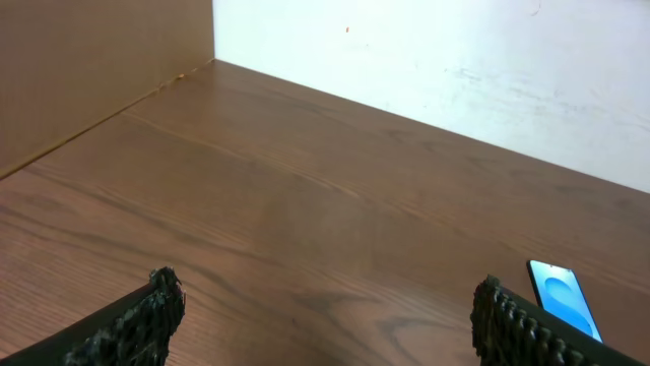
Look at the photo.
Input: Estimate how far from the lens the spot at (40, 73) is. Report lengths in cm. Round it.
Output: Approximately 50 centimeters.
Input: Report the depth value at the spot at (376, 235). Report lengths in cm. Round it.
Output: Approximately 53 centimeters.
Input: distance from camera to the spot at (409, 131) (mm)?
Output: Approximately 788 millimeters.
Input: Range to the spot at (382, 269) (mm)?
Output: Approximately 487 millimeters.
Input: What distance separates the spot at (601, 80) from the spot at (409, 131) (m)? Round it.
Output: Approximately 0.39 meters.
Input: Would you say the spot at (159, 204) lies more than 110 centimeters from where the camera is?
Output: No.
